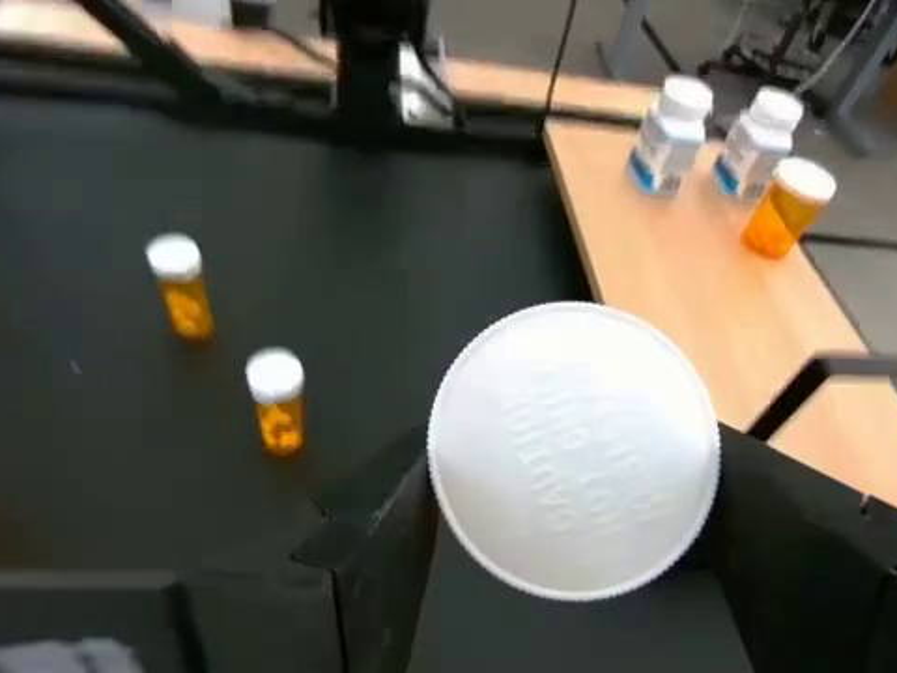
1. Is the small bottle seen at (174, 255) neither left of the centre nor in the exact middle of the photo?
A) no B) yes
A
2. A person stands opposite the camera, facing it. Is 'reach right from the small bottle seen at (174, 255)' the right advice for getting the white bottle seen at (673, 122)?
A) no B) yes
A
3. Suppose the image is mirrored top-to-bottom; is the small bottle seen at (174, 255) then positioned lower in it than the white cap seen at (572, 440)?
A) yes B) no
A
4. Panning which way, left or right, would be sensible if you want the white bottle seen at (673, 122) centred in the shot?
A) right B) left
A
